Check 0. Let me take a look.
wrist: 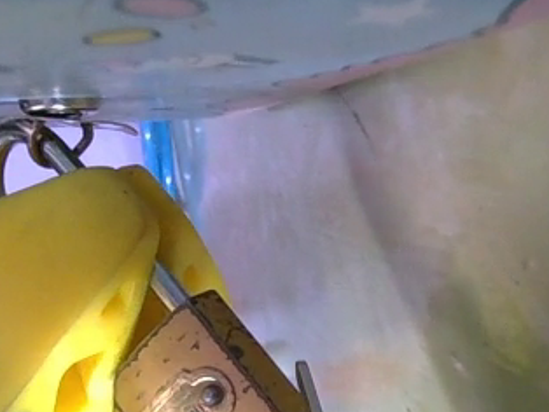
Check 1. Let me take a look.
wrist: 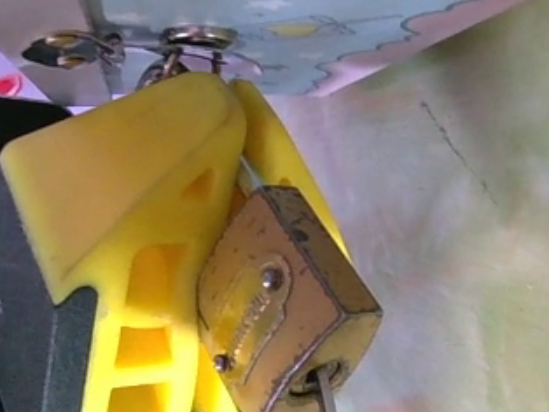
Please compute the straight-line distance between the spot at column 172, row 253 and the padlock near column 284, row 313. Roughly 0.8 in in a straight line.
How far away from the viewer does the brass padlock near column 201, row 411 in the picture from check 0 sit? Maybe 4.0 in.
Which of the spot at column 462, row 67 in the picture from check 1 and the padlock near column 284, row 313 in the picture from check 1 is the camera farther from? The spot at column 462, row 67 in the picture from check 1 is more distant.
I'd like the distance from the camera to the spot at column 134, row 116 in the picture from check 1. About 4.3 in from the camera.
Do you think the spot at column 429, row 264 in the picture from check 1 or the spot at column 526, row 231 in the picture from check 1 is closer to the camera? The spot at column 526, row 231 in the picture from check 1 is nearer.
